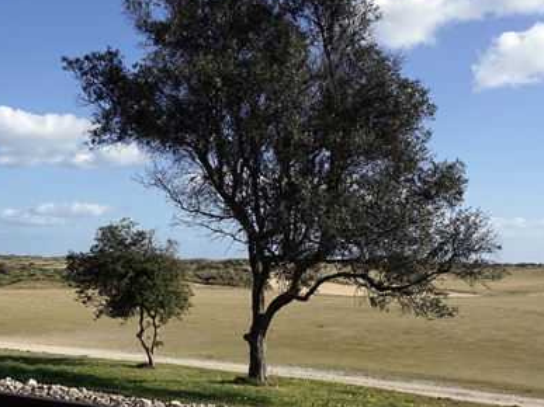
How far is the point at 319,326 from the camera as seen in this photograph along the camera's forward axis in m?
49.5

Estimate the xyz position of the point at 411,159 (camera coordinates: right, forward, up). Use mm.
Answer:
(3349, 19911, 1071)

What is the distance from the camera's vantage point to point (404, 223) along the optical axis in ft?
60.1

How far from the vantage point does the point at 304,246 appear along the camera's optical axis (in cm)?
1975

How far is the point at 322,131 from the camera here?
1943cm

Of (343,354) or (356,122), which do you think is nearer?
(356,122)

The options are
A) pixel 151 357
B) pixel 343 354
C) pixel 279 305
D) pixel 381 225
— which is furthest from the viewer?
pixel 343 354

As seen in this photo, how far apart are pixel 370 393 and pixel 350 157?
6.61 meters

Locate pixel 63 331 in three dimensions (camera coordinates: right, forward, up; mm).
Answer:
(-11188, 43753, -6904)

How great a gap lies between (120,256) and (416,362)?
1436cm

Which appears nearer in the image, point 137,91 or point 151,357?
point 137,91

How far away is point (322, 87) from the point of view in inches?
794

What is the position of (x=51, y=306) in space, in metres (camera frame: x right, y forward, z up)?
(-15.40, 56.76, -7.19)

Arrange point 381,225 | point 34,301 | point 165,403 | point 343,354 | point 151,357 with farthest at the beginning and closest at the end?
point 34,301
point 343,354
point 151,357
point 381,225
point 165,403

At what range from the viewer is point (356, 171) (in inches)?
782

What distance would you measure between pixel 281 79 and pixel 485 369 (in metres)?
19.3

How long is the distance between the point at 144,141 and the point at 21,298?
43945 mm

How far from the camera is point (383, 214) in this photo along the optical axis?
60.5ft

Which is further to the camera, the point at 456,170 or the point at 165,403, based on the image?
the point at 456,170

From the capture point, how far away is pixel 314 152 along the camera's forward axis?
64.4 ft

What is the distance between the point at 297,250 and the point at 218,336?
82.7 feet

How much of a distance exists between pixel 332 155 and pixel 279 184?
149 centimetres

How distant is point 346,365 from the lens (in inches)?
1300
